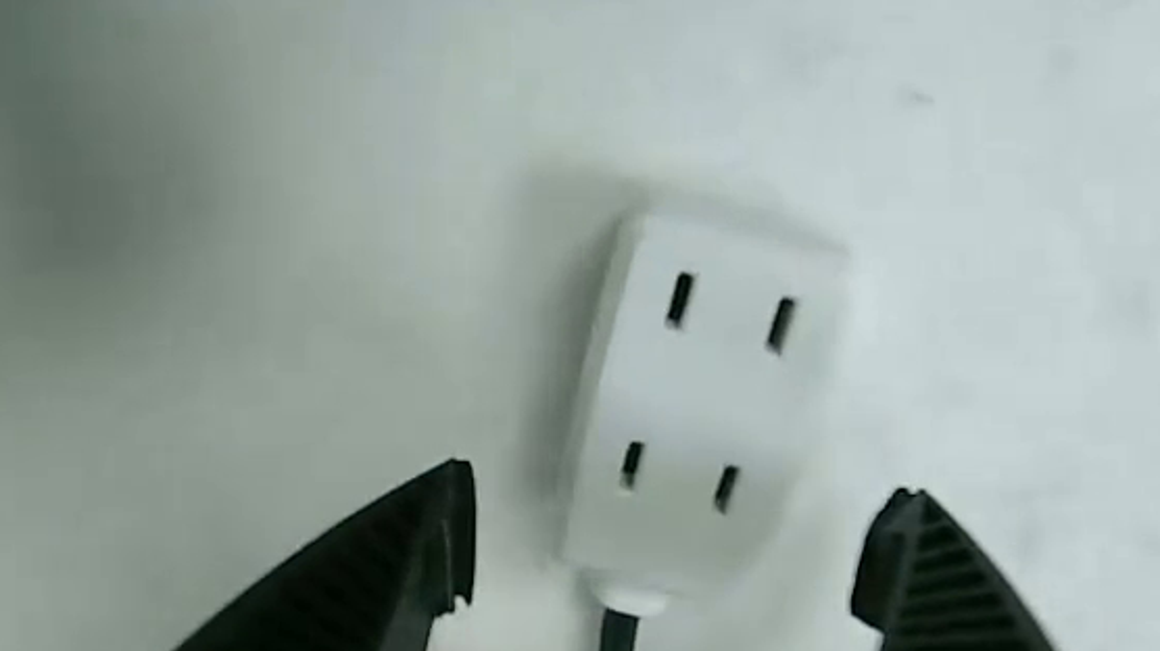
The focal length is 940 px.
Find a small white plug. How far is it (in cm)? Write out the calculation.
Pixel: (666, 543)
Edge pixels: (646, 613), (743, 224)
Size in the image = sqrt((743 - 646)^2 + (613 - 224)^2) = 401 px
Physical size: about 6.6 cm
Distance from the camera = focal length * physical size / size in the image = 940 * 6.6 / 401 = 15.5 cm
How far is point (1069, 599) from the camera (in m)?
0.149
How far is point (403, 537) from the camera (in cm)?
11.9
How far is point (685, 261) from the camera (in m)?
0.140
